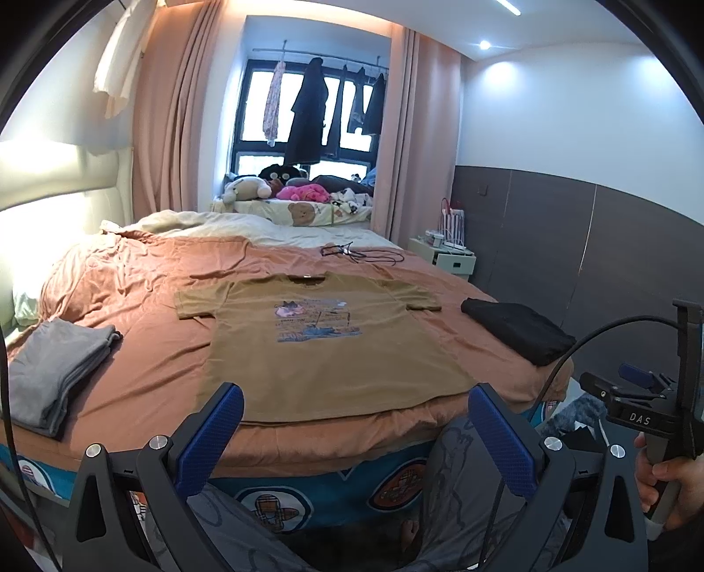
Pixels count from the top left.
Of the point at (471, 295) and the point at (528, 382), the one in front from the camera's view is the point at (528, 382).
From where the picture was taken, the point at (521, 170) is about 59.2 inches away.
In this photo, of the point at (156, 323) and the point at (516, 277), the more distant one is the point at (516, 277).
